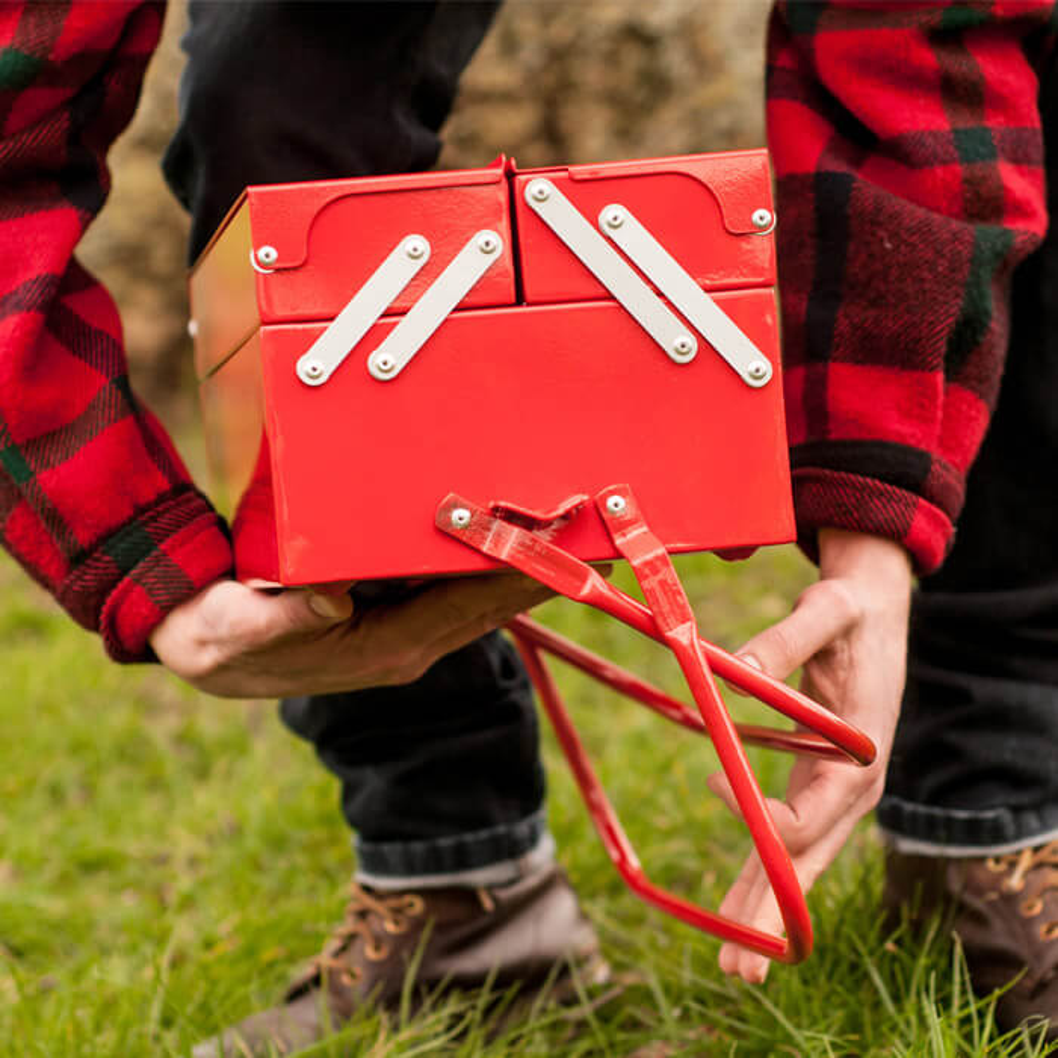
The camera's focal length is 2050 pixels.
What's the z-distance of the shirt cuff near <165, 573> from the camera? In cm, please. -> It's about 96.2 cm away.
What's the z-distance of the brown leather boot near <439, 949> from the camera? In cm, please. -> It's about 116.7 cm away.
What's the z-distance of the jean cuff near <458, 857> from the camera? In cm, please. -> It's about 117.7 cm away.
What's the z-distance of point <343, 245> from the camera? In cm, please. -> It's about 84.4 cm away.
